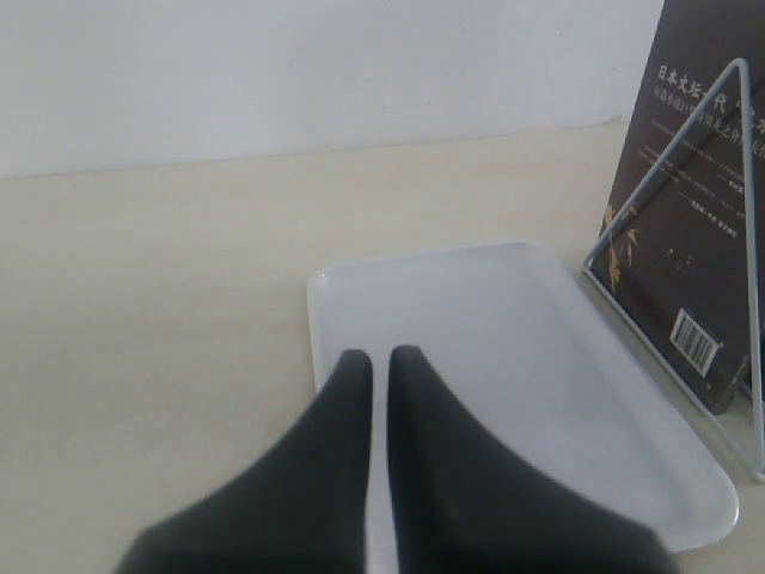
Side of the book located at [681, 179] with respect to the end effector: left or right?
Right.

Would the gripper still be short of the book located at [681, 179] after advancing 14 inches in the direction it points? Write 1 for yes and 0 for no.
0

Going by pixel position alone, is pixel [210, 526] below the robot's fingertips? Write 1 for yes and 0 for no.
1.

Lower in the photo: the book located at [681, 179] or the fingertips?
The fingertips.

